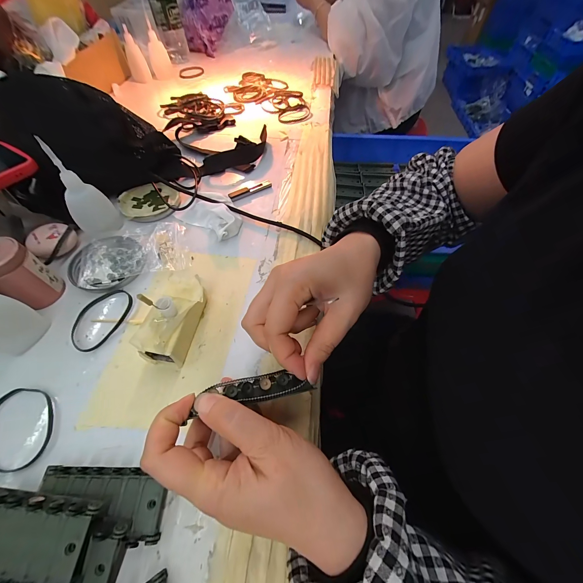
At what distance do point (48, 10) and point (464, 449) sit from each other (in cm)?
93.1

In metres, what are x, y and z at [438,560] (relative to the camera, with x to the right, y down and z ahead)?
(0.085, 0.155, 0.151)

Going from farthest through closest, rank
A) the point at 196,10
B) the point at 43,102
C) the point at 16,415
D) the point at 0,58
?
1. the point at 196,10
2. the point at 0,58
3. the point at 43,102
4. the point at 16,415

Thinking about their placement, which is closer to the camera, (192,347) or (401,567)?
(401,567)

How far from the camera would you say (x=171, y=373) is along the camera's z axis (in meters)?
0.24

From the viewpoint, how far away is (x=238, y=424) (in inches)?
6.06

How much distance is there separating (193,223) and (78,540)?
31.1 centimetres

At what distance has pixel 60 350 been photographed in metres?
0.25

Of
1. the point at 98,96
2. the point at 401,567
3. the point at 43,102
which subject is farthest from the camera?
the point at 98,96

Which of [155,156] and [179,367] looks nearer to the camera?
[179,367]

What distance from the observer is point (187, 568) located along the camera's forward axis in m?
0.17

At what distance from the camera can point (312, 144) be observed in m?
0.47

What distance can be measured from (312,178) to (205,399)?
0.35 metres

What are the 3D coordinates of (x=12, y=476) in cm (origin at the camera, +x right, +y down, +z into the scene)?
(-21.1, 14.0, 19.7)

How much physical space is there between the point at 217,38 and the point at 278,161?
0.60 metres

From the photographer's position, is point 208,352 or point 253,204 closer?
point 208,352

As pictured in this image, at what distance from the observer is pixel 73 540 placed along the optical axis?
0.16m

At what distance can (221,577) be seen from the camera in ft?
0.56

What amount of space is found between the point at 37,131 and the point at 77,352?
0.29 m

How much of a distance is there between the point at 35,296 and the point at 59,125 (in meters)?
0.22

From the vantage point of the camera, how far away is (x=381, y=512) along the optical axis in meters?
0.14

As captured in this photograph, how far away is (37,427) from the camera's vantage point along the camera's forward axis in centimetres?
21.7

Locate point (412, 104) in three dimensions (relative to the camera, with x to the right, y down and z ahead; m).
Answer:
(0.431, -0.667, 0.931)
